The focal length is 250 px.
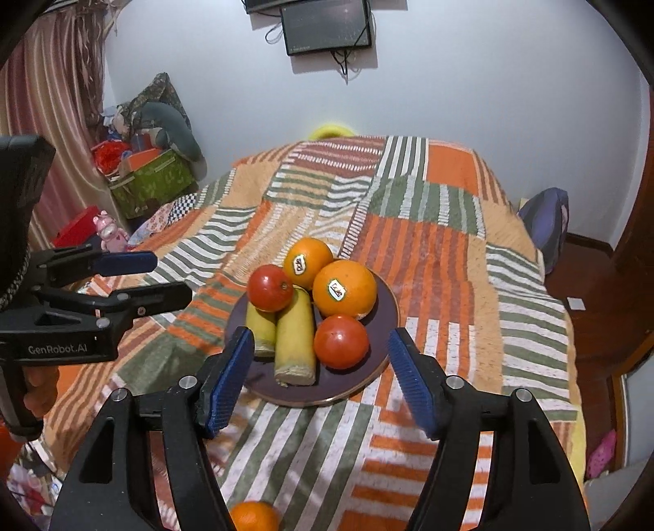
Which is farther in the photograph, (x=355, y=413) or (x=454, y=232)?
(x=454, y=232)

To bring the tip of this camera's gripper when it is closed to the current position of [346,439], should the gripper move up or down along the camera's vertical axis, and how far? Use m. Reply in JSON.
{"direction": "down", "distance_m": 0.105}

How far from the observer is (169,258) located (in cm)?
39.5

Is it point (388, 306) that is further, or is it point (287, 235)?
point (287, 235)

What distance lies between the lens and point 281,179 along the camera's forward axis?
48.7cm

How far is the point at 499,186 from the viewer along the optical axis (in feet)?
1.421

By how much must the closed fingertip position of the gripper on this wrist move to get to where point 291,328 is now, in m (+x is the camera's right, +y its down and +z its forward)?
(-0.028, 0.019, 0.110)

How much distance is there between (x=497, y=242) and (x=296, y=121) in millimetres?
1185

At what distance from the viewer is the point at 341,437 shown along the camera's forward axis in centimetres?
17.8

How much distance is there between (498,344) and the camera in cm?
21.0

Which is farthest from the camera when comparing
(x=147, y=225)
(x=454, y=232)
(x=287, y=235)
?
(x=147, y=225)

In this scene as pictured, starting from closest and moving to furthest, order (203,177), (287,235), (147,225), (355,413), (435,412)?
(435,412) → (355,413) → (287,235) → (147,225) → (203,177)

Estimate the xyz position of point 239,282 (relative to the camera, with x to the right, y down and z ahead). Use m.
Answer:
(-0.114, 0.017, 0.348)

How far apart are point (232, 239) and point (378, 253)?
0.258 meters

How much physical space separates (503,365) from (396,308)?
0.135 m

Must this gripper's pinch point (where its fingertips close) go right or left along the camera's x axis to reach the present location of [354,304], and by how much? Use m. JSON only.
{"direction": "right", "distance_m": 0.032}

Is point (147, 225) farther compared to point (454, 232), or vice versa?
point (147, 225)

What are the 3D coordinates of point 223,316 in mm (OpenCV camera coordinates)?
(-122, 58, 302)

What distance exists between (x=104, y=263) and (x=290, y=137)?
1.311m

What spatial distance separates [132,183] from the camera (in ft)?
3.672

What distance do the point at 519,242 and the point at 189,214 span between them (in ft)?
2.263

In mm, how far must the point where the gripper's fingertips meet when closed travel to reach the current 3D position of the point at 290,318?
123

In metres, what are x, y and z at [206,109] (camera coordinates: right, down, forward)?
(-0.681, -0.972, 1.185)

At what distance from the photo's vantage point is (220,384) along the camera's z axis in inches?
2.94

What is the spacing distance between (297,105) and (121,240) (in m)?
1.049

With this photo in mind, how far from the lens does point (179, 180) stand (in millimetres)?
1381

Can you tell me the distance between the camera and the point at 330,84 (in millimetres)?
982
